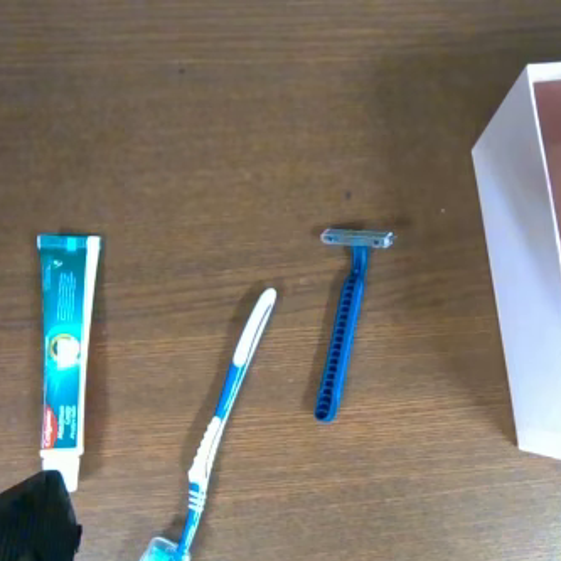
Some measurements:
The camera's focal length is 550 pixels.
Operator: Does the ray from the fingers go within 0.02 m of the blue razor at pixel (x=357, y=238)? Yes or no?
Robot: No.
Operator: Robot self-check: advance 0.3 m in gripper direction; still short of the blue razor at pixel (x=357, y=238)? Yes or no?
Robot: No.
Operator: How far must the end effector move forward until its tips are level with the toothpaste tube at pixel (x=68, y=251)?
Robot: 0.228 m.
Operator: How far is the toothpaste tube at pixel (x=68, y=251) displaced sideways from the gripper fingers?
Robot: 0.160 m to the left.
